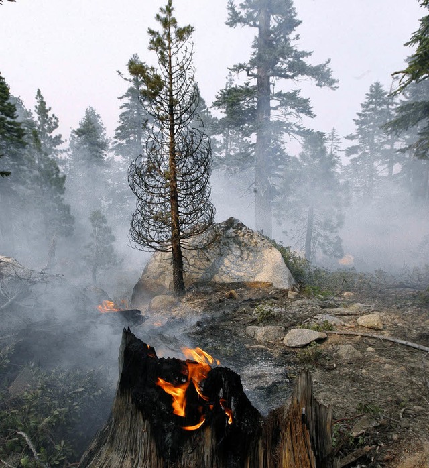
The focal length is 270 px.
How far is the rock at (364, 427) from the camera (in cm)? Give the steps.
Edges: (350, 435), (374, 419)
Physical size: about 37.1 cm
Size in the image = sqrt((374 - 350)^2 + (435 - 419)^2) = 29 px
Distance from the camera = focal length * physical size / size in the image = 270 * 37.1 / 29 = 345.4 cm
